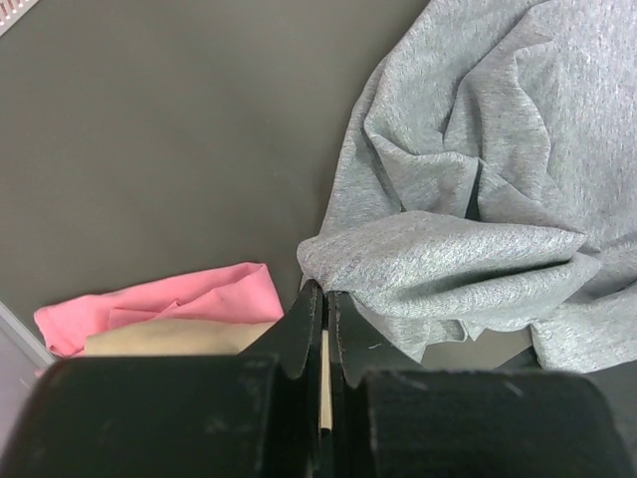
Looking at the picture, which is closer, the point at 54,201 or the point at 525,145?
the point at 525,145

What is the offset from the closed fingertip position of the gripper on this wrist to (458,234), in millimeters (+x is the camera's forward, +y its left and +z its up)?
(15, -56, 21)

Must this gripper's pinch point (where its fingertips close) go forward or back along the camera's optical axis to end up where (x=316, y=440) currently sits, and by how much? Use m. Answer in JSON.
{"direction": "back", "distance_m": 0.074}

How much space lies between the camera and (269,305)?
0.294m

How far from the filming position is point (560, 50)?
263 millimetres

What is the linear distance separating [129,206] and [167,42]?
4.97 inches

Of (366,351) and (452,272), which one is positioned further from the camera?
(452,272)

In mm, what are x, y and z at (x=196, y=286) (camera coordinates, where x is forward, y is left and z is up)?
(309, 101, -37)

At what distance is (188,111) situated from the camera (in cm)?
29.0

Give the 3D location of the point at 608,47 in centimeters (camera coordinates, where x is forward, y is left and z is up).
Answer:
(26.3, -19.4, 13.1)

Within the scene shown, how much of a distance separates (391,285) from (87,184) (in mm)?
270

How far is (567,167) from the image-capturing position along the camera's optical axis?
285 millimetres

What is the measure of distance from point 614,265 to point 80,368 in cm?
36.8

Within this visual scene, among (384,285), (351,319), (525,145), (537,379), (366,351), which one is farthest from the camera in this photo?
(525,145)

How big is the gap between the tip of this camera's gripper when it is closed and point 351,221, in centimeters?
14.3

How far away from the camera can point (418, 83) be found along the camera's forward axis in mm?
257

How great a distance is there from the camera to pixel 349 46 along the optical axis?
0.912 ft

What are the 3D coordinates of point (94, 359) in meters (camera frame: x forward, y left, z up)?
(0.035, 0.021, -0.011)

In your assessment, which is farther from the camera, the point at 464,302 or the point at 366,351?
the point at 464,302

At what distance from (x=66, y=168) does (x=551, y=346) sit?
40.9 centimetres

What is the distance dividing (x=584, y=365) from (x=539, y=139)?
7.62 inches

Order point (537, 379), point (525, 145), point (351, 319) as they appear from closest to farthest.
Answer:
point (537, 379), point (351, 319), point (525, 145)

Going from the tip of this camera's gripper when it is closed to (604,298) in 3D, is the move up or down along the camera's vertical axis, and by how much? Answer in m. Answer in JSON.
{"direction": "down", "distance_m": 0.025}

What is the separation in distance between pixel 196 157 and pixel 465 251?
0.217 meters

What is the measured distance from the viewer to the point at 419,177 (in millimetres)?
265

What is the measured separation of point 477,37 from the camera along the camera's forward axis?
26.9 centimetres

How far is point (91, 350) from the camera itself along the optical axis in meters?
0.270
